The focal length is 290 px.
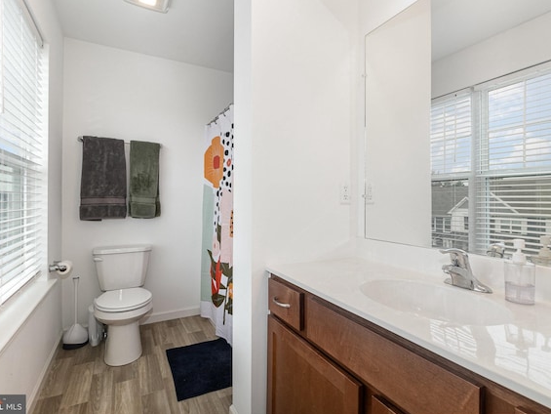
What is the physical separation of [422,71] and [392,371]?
46.6 inches

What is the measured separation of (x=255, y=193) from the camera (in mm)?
1264

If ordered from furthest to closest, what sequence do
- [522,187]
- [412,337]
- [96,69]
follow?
[96,69] > [522,187] > [412,337]

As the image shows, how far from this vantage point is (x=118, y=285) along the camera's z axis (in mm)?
2314

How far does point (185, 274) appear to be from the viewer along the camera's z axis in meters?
2.79

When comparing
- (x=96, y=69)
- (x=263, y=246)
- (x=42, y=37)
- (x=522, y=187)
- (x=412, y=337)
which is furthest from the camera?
(x=96, y=69)

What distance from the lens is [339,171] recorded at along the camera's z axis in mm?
1482

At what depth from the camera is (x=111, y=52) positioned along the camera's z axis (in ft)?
8.12

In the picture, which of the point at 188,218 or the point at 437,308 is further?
the point at 188,218

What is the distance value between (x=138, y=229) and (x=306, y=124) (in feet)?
6.34

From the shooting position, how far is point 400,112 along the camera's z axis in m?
1.36

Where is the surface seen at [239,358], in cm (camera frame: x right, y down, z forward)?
(-18, 75, 140)

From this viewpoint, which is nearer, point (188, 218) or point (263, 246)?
point (263, 246)

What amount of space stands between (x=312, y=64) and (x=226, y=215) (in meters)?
1.28

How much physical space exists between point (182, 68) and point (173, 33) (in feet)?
1.58

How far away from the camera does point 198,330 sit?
2.50 meters

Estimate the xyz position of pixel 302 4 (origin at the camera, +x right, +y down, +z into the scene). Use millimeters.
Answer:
(129, -963, 1365)

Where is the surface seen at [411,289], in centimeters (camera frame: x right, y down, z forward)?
(51, 31, 109)

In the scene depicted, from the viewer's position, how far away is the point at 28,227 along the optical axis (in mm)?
1678

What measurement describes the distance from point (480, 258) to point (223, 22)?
2.24 metres

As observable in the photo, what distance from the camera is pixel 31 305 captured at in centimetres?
148

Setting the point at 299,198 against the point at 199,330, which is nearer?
the point at 299,198

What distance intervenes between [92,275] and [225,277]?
46.4 inches
